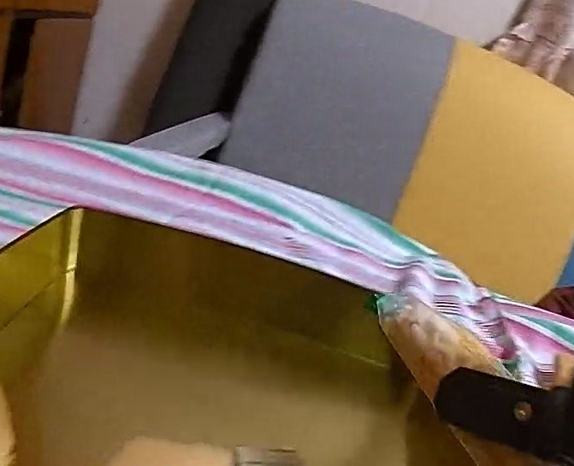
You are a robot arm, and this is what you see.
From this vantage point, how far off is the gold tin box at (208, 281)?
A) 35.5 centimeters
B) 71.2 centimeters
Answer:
A) 35.5 centimeters
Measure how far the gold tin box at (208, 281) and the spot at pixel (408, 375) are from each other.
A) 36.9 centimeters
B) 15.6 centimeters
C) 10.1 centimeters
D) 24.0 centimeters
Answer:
B) 15.6 centimeters
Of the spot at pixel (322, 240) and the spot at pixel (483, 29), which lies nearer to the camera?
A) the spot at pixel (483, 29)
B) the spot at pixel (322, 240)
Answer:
B) the spot at pixel (322, 240)
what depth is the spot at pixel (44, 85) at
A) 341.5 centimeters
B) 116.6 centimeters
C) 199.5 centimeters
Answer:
B) 116.6 centimeters
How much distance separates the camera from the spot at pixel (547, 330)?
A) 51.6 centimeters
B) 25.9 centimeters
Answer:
A) 51.6 centimeters
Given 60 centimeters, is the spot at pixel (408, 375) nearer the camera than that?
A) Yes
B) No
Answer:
A) Yes
